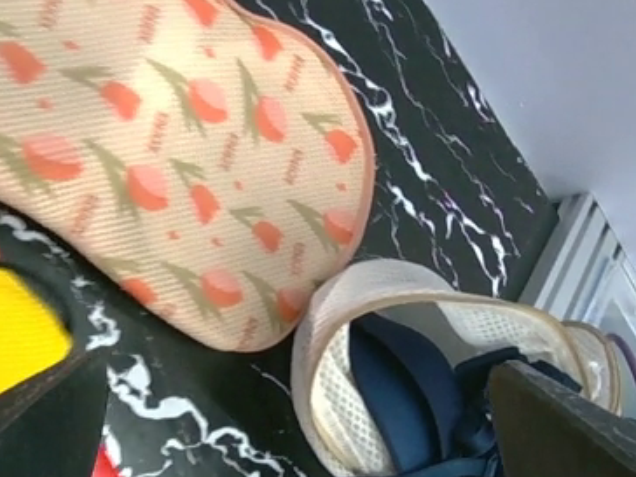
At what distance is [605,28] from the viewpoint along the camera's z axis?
58.0 cm

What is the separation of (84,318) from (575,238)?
0.497 meters

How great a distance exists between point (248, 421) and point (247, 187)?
142 mm

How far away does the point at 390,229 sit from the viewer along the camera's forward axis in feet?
1.679

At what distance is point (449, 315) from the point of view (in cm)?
37.2

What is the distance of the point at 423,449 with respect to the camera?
1.187ft

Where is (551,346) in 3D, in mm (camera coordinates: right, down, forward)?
(134, 62, 388)

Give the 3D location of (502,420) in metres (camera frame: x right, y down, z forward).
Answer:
(0.038, 0.037, 0.138)

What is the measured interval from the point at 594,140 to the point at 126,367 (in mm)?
499

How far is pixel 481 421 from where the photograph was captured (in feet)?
1.217

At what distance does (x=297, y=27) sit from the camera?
48.4cm

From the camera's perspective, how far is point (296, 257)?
426 mm

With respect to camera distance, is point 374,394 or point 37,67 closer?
point 37,67

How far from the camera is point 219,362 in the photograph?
1.319 ft

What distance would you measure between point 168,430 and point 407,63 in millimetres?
342

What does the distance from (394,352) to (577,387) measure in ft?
0.358

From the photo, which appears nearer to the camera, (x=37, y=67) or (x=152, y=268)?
(x=37, y=67)

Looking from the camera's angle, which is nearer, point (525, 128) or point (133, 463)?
point (133, 463)

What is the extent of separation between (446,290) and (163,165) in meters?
0.162

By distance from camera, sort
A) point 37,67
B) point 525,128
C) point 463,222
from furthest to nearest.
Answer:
point 525,128
point 463,222
point 37,67

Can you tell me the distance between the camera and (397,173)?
1.727 ft

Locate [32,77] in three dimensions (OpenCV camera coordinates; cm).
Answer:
(-13.7, -7.7, 32.9)

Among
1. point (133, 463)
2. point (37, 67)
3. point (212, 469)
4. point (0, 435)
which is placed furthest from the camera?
point (212, 469)
